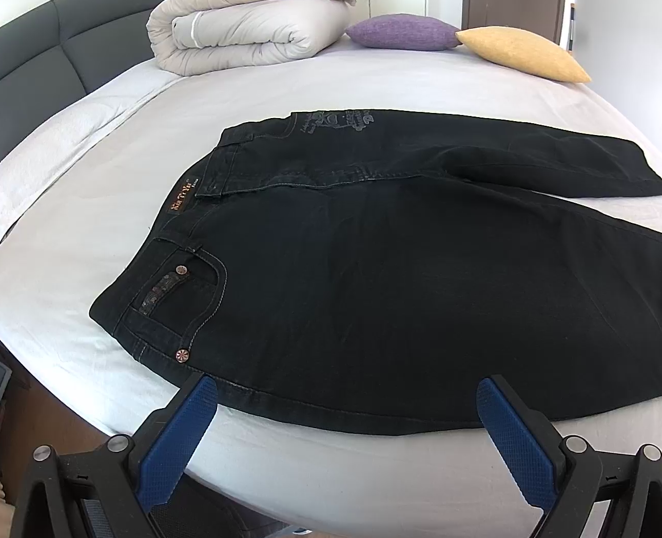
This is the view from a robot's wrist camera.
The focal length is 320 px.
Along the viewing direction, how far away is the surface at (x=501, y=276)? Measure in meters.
0.240 meters

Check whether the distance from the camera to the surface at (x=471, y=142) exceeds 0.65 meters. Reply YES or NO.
NO

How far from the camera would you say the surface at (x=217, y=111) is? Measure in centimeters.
58.9 centimeters

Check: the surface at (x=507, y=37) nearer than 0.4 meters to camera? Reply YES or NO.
NO

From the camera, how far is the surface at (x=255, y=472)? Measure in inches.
6.7 inches

